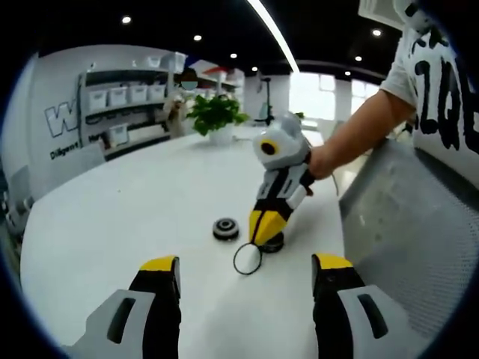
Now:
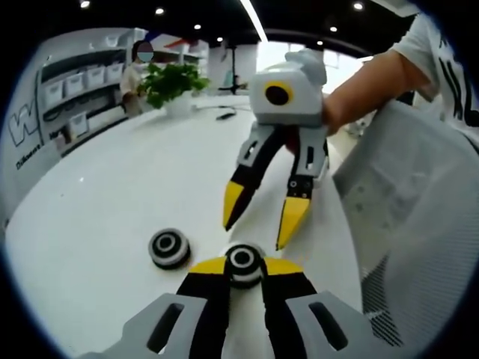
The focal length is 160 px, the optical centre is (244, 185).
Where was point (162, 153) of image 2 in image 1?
[213, 174]
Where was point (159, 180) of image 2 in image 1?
[213, 192]
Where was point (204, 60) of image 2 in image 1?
[240, 89]
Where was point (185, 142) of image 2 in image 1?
[230, 168]
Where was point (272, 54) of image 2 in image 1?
[303, 86]
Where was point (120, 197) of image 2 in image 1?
[182, 199]
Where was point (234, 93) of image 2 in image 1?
[268, 124]
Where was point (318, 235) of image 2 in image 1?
[319, 232]
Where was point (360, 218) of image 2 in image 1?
[353, 226]
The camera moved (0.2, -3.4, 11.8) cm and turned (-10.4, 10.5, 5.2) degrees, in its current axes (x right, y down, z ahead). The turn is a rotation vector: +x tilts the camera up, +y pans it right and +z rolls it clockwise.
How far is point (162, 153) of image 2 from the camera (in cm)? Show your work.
In image 1: (213, 174)
Lens distortion: too large to triangulate
Depth ≈ 34.1 cm
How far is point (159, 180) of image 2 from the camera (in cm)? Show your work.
In image 1: (213, 192)
Lens distortion: too large to triangulate
Depth ≈ 25.1 cm
